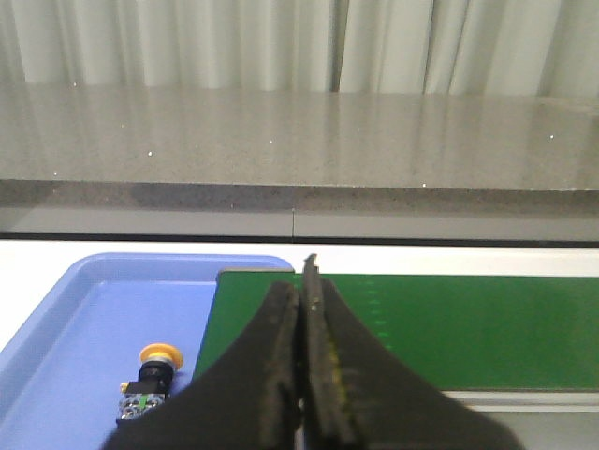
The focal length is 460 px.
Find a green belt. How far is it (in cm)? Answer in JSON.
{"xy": [448, 318], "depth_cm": 41.7}
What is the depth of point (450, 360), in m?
0.370
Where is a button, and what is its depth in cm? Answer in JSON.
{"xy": [150, 377], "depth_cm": 39.5}
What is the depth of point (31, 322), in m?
0.454
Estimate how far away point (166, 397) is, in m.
0.390
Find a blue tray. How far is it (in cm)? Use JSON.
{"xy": [83, 308], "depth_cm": 51.8}
